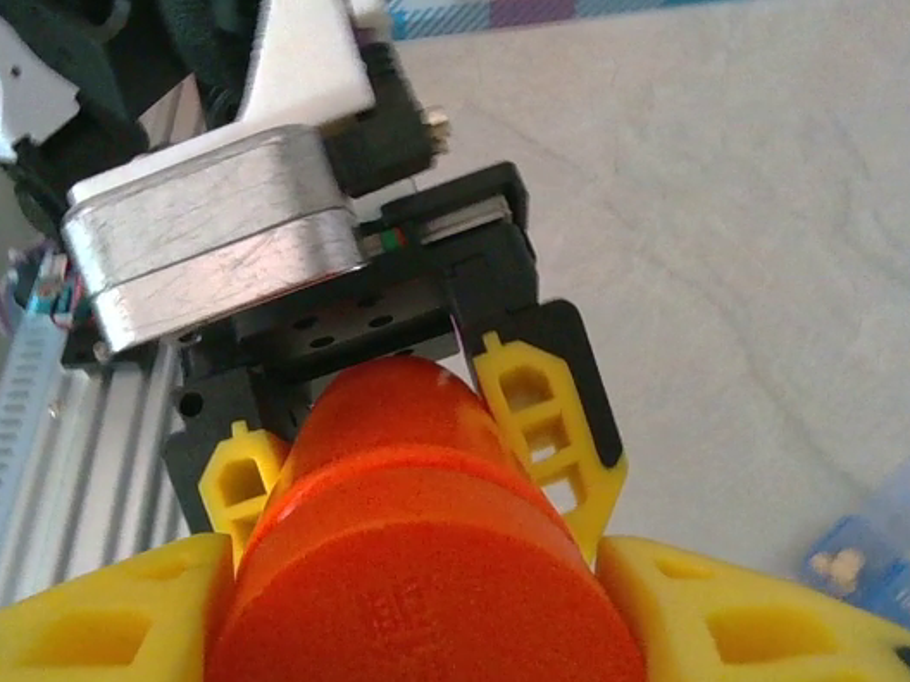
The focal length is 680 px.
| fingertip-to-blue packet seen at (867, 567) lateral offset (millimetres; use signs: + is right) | 252 |
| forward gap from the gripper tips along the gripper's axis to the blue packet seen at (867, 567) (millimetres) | 180 |
